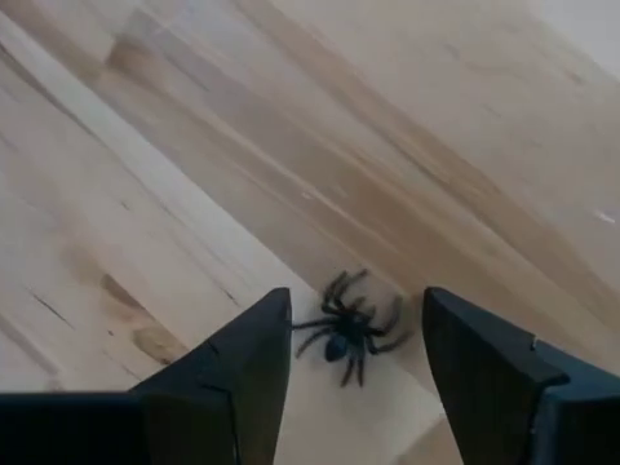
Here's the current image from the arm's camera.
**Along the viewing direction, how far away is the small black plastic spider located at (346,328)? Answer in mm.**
120

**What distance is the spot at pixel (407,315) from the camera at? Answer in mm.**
115

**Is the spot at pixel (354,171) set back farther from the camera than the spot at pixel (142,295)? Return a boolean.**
false

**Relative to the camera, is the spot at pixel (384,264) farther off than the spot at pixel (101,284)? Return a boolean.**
false

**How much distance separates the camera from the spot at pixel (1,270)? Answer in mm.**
153

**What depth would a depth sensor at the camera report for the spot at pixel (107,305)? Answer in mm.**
142

